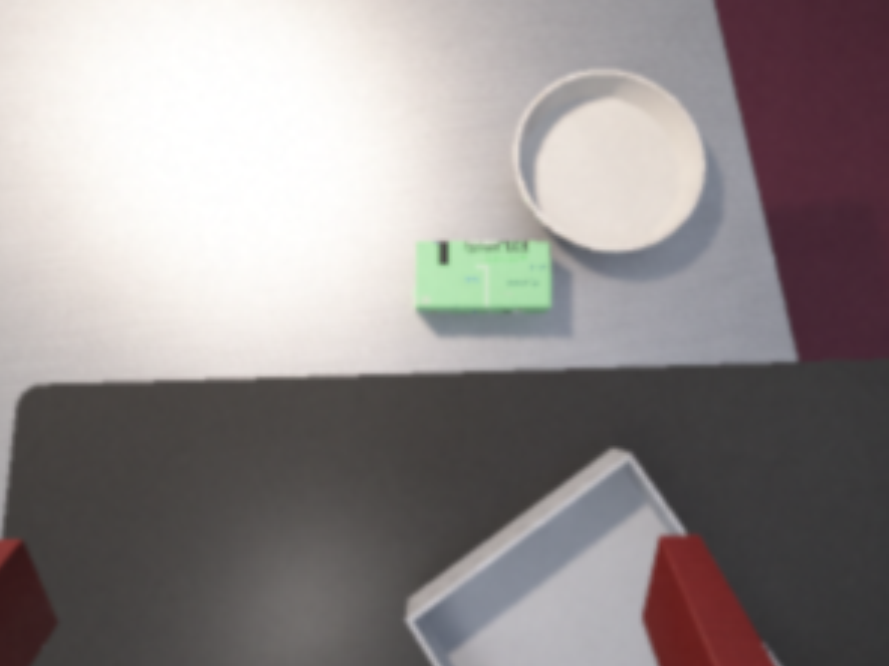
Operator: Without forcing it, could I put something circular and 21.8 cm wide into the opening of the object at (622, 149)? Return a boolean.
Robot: False
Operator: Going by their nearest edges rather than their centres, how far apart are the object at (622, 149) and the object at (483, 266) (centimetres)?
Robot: Around 0.8 cm
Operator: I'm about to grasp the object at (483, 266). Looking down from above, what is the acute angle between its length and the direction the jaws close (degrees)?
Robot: Around 0°
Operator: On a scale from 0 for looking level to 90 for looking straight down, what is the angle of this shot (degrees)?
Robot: Around 84°
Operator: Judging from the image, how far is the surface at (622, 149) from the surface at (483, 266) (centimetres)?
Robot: Around 13.2 cm
